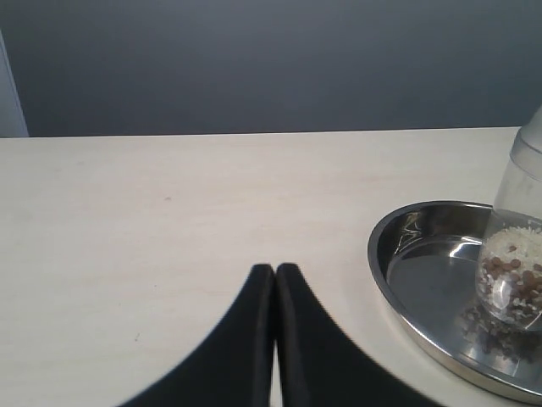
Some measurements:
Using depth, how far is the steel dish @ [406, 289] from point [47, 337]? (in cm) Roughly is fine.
Estimated: 31 cm.
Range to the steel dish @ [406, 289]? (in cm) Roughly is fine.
Close to 40 cm.
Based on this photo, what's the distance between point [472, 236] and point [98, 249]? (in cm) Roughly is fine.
39 cm or so.
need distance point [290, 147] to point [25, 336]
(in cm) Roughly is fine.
43 cm or so.
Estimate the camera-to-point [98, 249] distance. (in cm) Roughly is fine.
43 cm or so.
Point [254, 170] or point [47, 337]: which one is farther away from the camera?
Point [254, 170] is farther.
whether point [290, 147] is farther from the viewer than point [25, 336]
Yes
